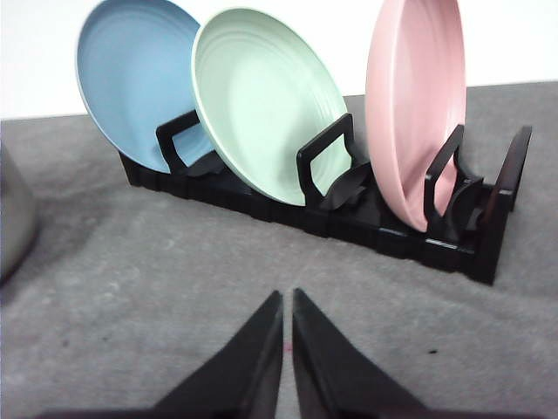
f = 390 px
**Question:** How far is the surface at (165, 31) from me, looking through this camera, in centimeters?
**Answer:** Along the camera's viewing axis, the surface at (165, 31) is 46.8 centimeters out.

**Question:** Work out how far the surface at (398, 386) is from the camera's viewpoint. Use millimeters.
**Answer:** The distance from the camera to the surface at (398, 386) is 73 millimeters.

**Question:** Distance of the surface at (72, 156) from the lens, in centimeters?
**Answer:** The range from the camera to the surface at (72, 156) is 57.3 centimeters.

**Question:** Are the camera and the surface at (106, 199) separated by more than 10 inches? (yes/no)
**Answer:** Yes.

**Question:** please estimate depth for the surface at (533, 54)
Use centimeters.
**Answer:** Seen from the camera, the surface at (533, 54) lies at a depth of 63.0 centimeters.

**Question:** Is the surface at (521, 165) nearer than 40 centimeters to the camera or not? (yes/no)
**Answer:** Yes.

